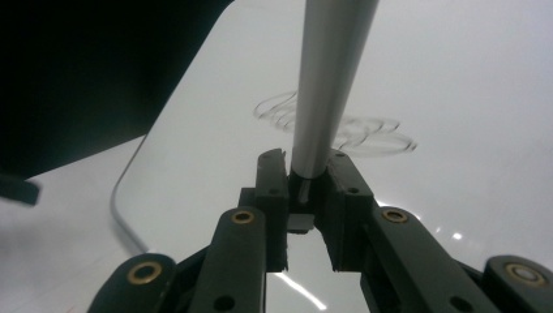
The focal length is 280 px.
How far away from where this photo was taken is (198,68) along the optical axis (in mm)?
341

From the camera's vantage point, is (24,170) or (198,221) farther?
(24,170)

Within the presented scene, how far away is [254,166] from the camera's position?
23.1 cm

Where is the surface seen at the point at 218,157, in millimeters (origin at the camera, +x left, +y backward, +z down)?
(52, -258, 1)

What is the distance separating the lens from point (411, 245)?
61 mm

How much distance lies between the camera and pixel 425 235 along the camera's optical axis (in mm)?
64

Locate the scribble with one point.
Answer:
[343, 128]

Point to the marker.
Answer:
(326,84)

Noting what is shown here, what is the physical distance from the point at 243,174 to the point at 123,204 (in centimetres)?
15.9

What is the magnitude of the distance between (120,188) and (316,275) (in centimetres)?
25.1

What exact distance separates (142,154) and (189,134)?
0.234ft

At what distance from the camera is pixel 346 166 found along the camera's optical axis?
93 mm

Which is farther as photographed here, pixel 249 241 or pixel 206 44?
pixel 206 44

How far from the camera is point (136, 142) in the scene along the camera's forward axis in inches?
20.20

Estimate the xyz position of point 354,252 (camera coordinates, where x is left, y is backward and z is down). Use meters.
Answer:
(-0.022, -0.078, 0.027)

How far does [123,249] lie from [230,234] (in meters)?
0.293

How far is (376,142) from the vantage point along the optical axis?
7.52 inches

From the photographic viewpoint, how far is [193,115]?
0.307 m

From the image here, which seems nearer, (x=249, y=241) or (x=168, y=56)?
(x=249, y=241)
